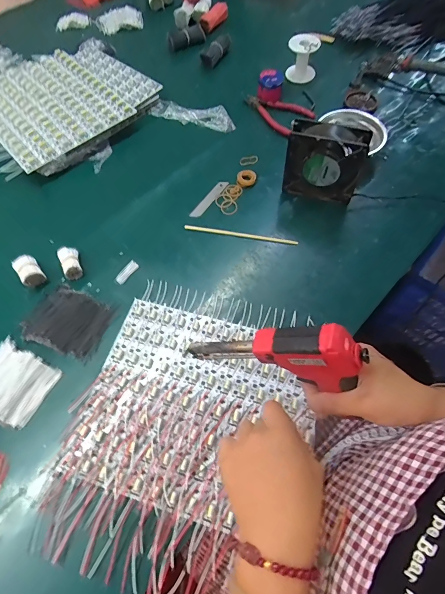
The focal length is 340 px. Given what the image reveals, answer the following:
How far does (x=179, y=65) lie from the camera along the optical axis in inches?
32.23

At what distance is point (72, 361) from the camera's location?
47.6 cm

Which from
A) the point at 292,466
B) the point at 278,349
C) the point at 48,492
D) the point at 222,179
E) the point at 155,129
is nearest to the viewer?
the point at 292,466

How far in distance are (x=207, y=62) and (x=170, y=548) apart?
918 millimetres

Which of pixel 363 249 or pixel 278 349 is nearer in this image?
pixel 278 349

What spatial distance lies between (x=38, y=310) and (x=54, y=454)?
21.1 centimetres

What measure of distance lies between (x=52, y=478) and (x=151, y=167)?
54.6cm

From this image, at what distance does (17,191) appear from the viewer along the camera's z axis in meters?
0.65

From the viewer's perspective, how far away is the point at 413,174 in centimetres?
60.8

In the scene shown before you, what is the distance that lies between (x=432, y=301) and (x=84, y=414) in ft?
2.70

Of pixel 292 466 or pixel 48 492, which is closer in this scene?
pixel 292 466

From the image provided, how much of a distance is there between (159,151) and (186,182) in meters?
0.11

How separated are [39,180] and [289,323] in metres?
0.55

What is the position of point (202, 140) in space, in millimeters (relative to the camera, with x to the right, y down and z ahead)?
(-41, -319, 689)

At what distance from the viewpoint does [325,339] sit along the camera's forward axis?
0.904ft

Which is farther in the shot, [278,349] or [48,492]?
[48,492]

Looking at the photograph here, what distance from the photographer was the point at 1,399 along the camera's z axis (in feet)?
1.44

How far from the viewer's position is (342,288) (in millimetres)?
512

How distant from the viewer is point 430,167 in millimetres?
608

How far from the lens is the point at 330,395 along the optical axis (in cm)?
32.8

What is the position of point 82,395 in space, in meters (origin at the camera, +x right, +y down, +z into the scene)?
(-0.187, 0.131, 0.451)

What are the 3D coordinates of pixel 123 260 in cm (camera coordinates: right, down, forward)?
(-16.3, -5.9, 55.6)

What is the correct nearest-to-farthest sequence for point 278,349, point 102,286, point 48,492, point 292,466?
point 292,466 → point 278,349 → point 48,492 → point 102,286
